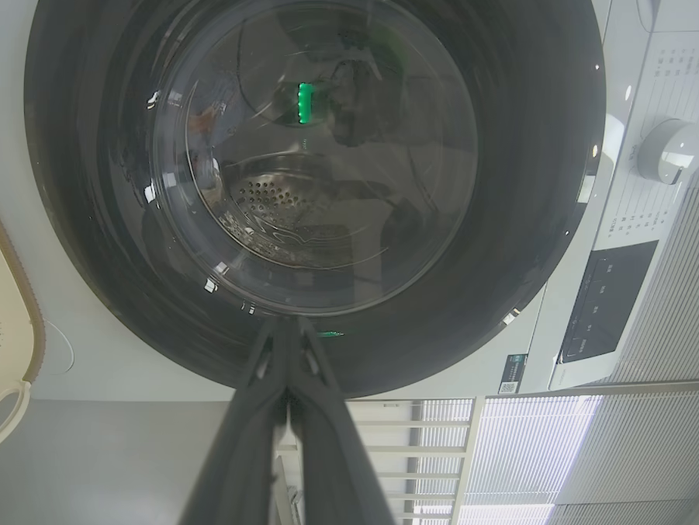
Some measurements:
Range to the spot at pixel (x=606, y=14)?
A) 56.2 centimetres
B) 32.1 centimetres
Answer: B) 32.1 centimetres
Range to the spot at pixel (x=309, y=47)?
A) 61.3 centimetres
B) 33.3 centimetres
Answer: B) 33.3 centimetres
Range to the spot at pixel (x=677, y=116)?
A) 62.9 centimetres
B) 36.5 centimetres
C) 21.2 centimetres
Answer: B) 36.5 centimetres
